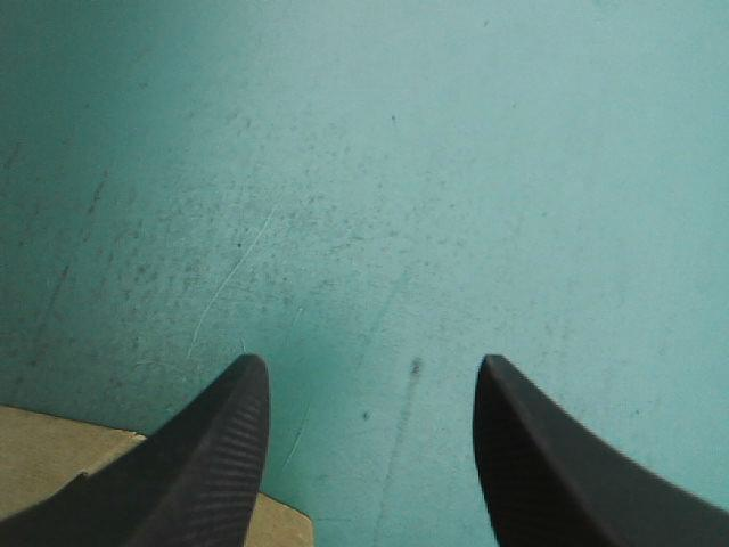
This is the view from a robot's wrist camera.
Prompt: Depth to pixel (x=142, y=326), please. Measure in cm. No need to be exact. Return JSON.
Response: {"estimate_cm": 30}

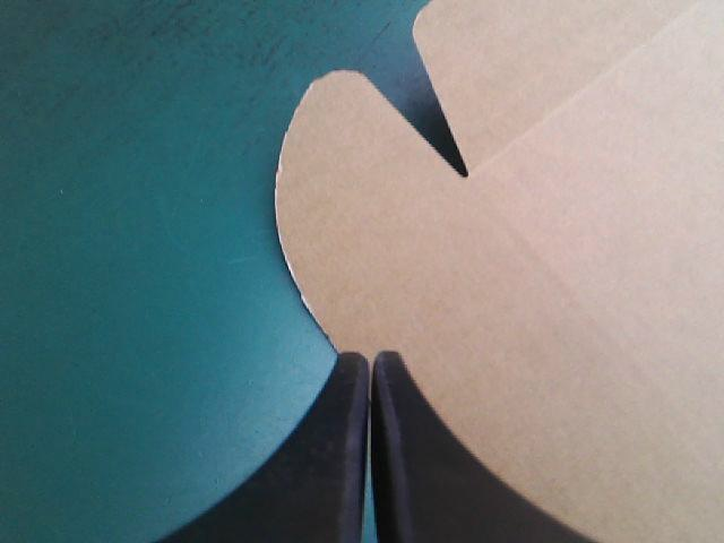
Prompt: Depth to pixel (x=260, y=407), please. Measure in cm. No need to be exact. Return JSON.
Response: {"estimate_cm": 25}

